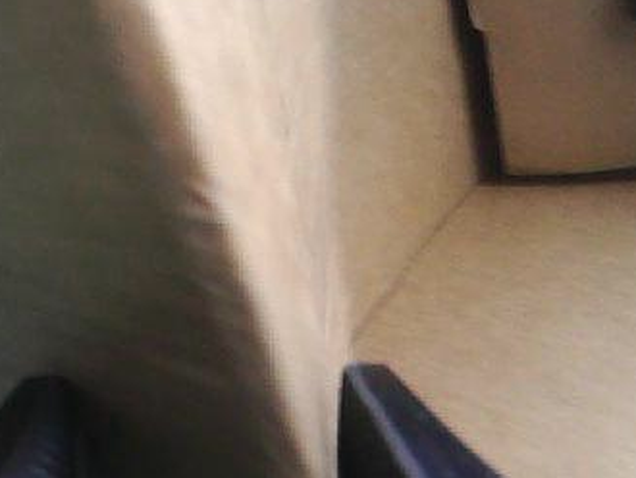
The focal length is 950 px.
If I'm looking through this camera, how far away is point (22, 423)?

0.099 metres.

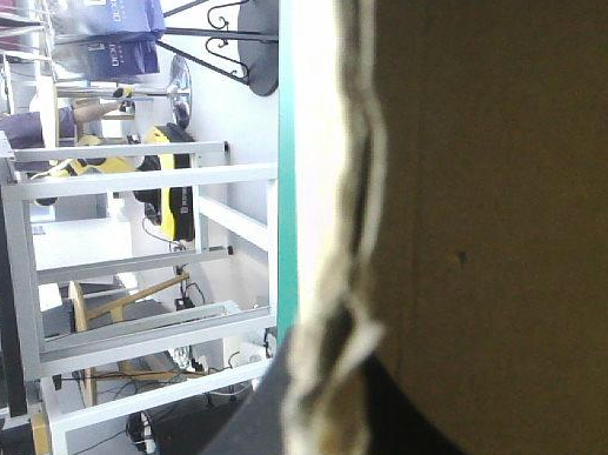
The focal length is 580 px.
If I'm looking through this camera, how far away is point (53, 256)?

3.861 metres.

